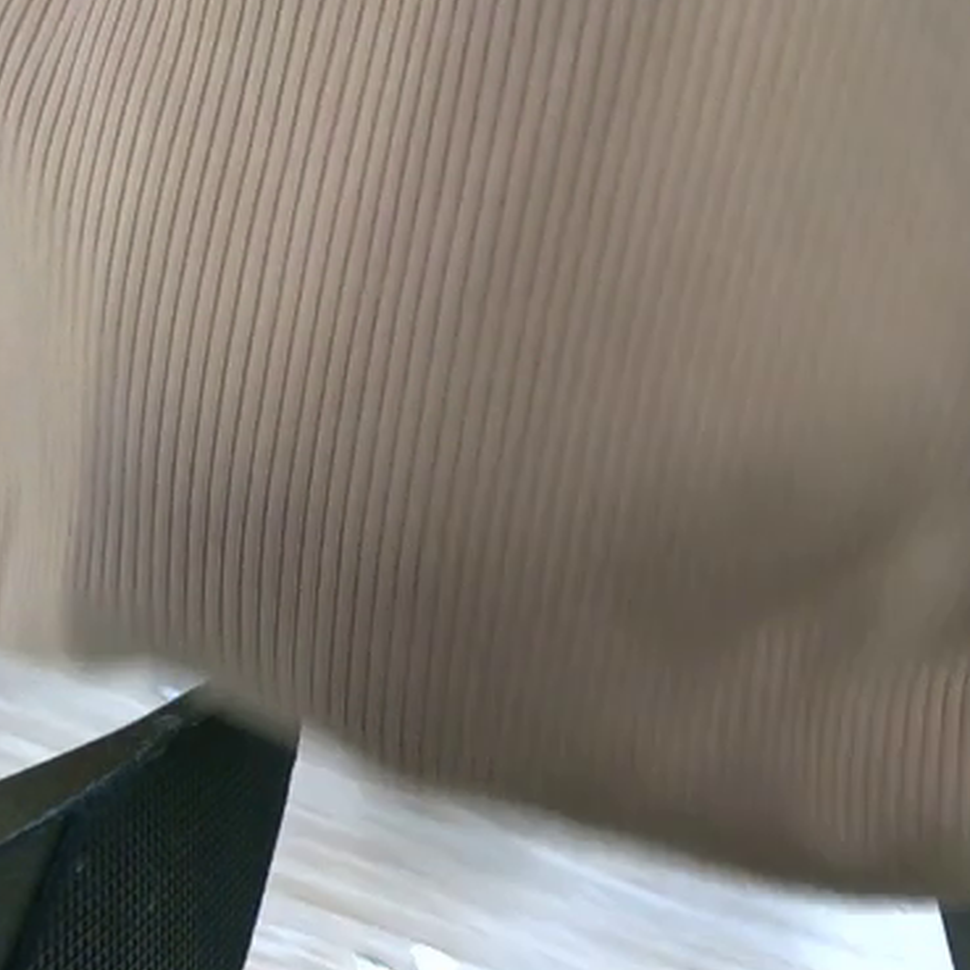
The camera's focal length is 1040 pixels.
Question: distance gripper fingertips→the ribbed tan cloth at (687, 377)?
Answer: Something like 0.056 metres.

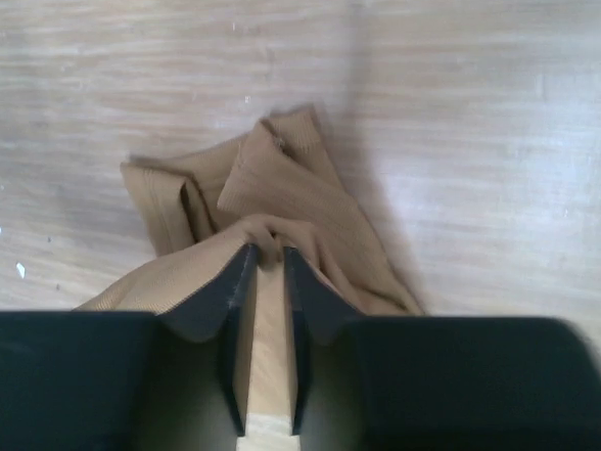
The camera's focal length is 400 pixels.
Question: distance gripper fingertips→the ribbed tan cloth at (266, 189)?
Answer: Something like 0.084 metres.

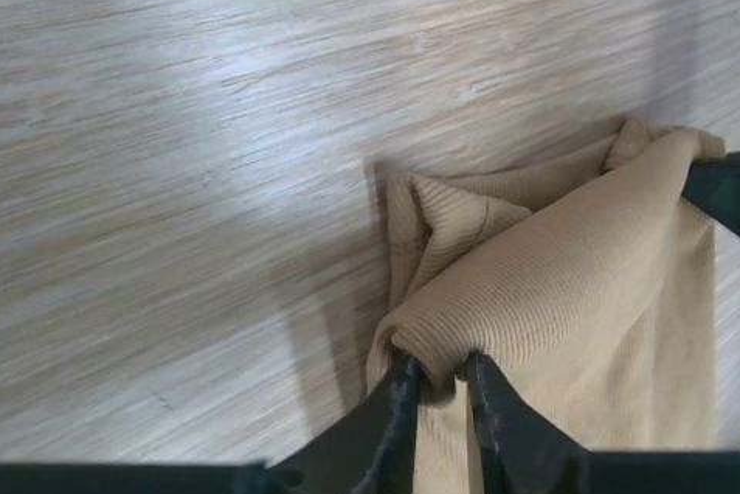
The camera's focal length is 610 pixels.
Question: distance gripper fingertips→the tan cloth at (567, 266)?
Answer: Something like 0.045 metres.

